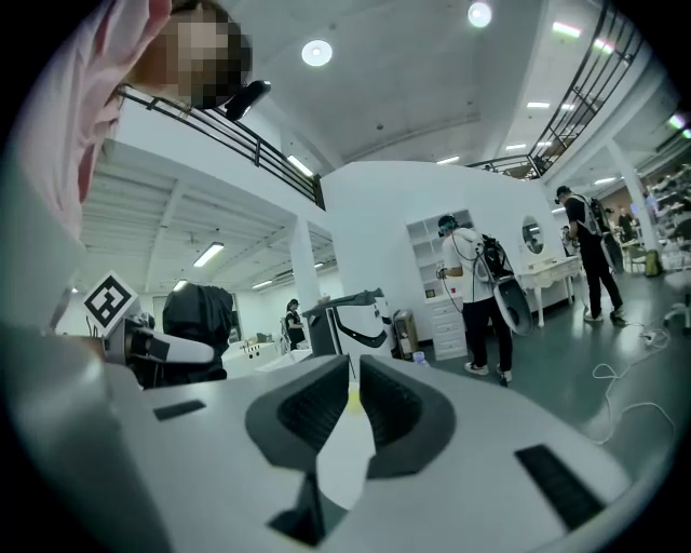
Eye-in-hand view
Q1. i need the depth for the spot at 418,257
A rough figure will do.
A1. 89 inches or so.

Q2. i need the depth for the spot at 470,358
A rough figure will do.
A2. 60 inches or so.

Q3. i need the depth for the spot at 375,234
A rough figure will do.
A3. 105 inches or so.

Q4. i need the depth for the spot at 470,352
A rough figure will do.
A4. 64 inches or so.

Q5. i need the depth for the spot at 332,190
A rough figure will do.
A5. 122 inches or so.

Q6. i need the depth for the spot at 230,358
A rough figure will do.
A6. 115 inches or so.

